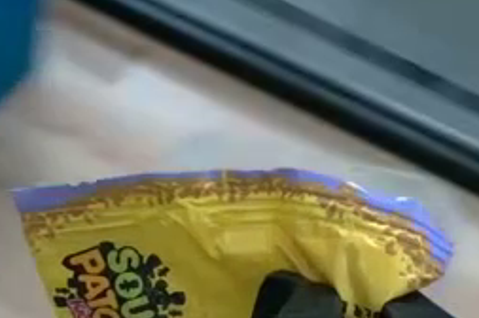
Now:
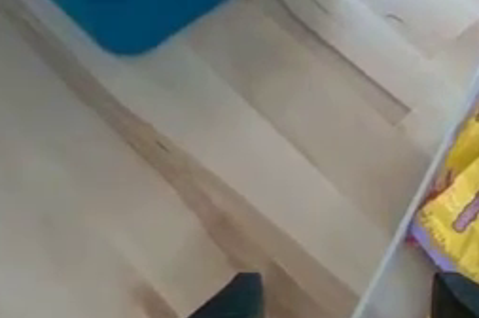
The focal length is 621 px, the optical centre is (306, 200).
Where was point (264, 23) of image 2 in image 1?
out of view
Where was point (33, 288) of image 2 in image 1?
out of view
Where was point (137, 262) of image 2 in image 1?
out of view
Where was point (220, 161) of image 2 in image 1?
out of view
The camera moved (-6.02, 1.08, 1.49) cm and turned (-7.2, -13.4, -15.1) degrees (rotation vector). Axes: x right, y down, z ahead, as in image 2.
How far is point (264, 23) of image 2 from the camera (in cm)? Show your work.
Match in image 1: out of view, so can't triangulate
Depth by eye: about 31.1 cm
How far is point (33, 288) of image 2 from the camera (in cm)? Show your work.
Match in image 1: out of view, so can't triangulate
Depth by eye: about 24.1 cm
